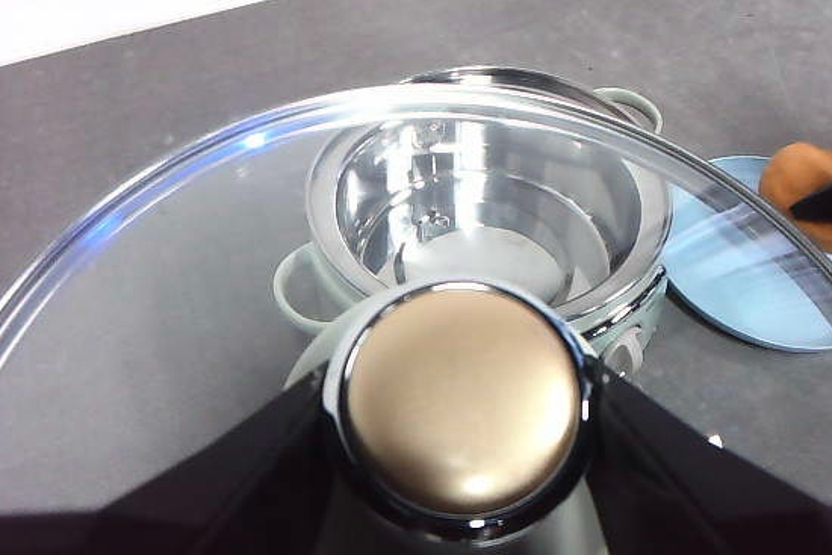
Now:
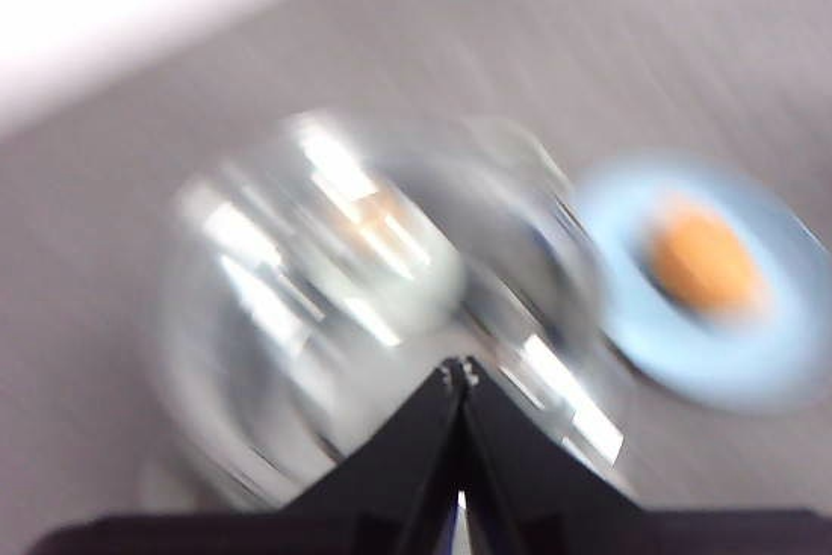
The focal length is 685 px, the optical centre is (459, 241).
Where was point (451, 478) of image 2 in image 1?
on the gripper
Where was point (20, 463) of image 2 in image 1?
[177, 274]
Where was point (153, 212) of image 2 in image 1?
hidden
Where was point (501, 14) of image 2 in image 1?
[652, 2]
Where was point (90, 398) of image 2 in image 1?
[239, 239]
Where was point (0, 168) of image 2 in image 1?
[200, 54]
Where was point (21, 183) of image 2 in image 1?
[215, 69]
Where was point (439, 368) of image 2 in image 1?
on the gripper
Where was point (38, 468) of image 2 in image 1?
[190, 280]
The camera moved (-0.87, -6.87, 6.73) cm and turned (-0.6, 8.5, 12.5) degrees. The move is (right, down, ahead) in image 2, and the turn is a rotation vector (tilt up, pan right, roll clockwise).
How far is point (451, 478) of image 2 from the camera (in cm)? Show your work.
Match in image 1: it moves with the camera, so can't triangulate
Depth by eye ≈ 11.2 cm
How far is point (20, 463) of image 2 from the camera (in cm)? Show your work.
Match in image 1: (177, 274)
Lens distortion: small
Without the rotation = (177, 274) rotated by (0.6, -8.5, -12.5) degrees = (65, 345)
Shift in y = 345 − 463 = -118 px
Pixels from centre = 345 − 241 = 104 px
Depth = (focal length × move down − pixels from centre × move ahead) / shift = (685 × (-6.87) − 104 × 6.73) / (-118) = (-4705.95 − 699.92) / (-118) = -5405.87 / (-118) = 45.8 cm
